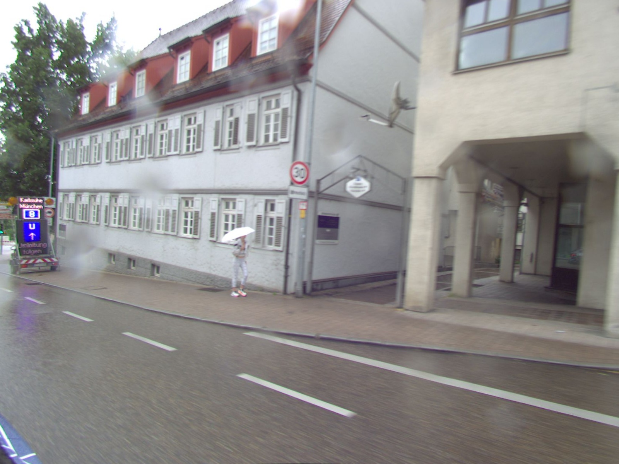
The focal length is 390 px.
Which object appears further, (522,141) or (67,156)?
(67,156)

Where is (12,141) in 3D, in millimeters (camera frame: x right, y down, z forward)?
(-18356, -5449, 23518)

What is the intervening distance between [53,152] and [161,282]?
17.9 m

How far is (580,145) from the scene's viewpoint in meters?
7.92

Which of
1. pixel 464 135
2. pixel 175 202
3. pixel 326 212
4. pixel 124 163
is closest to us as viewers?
pixel 464 135

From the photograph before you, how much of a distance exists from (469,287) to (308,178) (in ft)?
16.8

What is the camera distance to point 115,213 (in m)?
18.0

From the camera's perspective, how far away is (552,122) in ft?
22.0

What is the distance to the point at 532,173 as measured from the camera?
11607 millimetres

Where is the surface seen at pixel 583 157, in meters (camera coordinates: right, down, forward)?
(6.29, -1.65, 8.98)

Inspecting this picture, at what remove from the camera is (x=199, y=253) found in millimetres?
13101

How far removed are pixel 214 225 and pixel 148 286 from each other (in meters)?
3.00

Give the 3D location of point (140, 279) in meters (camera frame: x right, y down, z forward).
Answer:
(-6.60, 1.79, 14.92)

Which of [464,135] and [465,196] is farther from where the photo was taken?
[465,196]

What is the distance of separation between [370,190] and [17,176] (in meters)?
26.4

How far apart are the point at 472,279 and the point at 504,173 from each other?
12.1 ft

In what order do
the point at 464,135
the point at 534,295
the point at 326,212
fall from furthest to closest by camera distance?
the point at 534,295 → the point at 326,212 → the point at 464,135

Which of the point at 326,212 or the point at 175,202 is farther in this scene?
the point at 175,202

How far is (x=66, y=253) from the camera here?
2114 cm

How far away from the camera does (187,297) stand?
13535 millimetres

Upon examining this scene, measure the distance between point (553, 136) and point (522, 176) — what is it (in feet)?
18.6

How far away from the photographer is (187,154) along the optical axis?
1378 cm

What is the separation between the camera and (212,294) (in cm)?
1111
